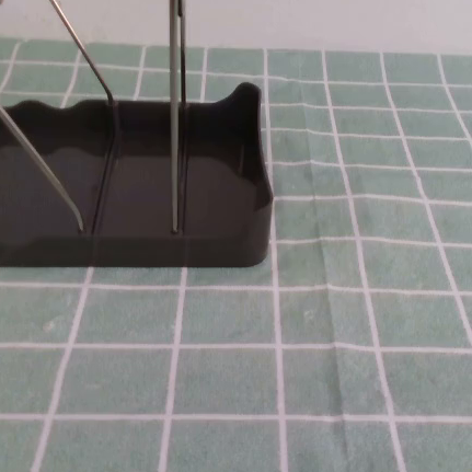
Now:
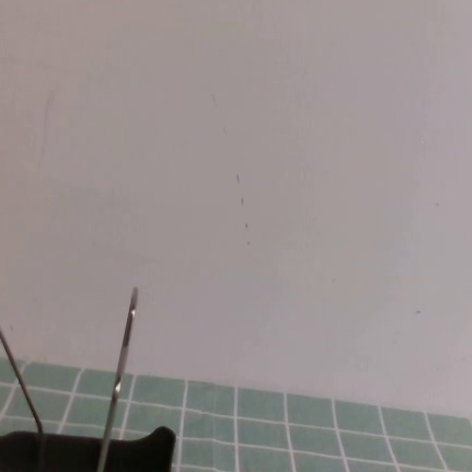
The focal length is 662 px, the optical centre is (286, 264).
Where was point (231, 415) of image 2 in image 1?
[321, 80]
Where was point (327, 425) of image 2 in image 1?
[434, 82]
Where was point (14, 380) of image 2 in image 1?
[77, 58]
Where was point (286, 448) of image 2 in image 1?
[388, 107]
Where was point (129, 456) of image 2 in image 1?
[212, 119]
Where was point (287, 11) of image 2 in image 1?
out of view
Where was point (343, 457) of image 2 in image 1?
[455, 111]
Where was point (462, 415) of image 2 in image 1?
out of view
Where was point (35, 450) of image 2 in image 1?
[109, 119]
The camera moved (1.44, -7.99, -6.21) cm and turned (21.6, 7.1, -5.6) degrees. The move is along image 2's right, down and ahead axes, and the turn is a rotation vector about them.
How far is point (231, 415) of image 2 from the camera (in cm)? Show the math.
Same point in image 1: (321, 80)
Lens distortion: small
Without the rotation = (321, 80) rotated by (-21.6, -7.1, 5.6) degrees = (243, 334)
Parallax in y = 334 − 415 = -81 px
Pixels from centre = 334 − 264 = 70 px
Depth = (focal length × move down − pixels from centre × move ahead) ÷ parallax = (662 × (-7.99) − 70 × (-6.21)) ÷ (-81) = (-5289.38 − (-434.7)) ÷ (-81) = -4854.68 ÷ (-81) = 59.9 cm
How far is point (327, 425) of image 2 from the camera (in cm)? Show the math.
Same point in image 1: (434, 82)
Lens distortion: small
Without the rotation = (434, 82) rotated by (-21.6, -7.1, 5.6) degrees = (350, 348)
Parallax in y = 348 − 425 = -77 px
Pixels from centre = 348 − 264 = 84 px
Depth = (focal length × move down − pixels from centre × move ahead) ÷ parallax = (662 × (-7.99) − 84 × (-6.21)) ÷ (-77) = (-5289.38 − (-521.64)) ÷ (-77) = -4767.74 ÷ (-77) = 61.9 cm
